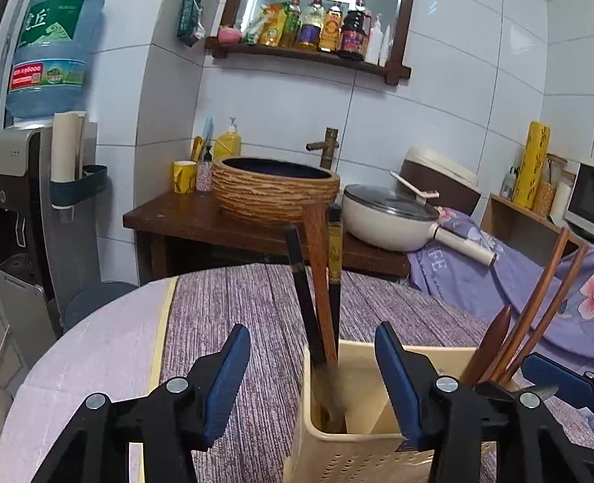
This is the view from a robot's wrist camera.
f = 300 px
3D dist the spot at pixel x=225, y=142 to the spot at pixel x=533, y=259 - 51 inches
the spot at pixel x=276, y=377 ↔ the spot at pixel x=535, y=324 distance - 25 inches
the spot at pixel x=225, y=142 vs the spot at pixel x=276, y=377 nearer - The spot at pixel x=276, y=377
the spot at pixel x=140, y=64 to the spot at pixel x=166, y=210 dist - 17 inches
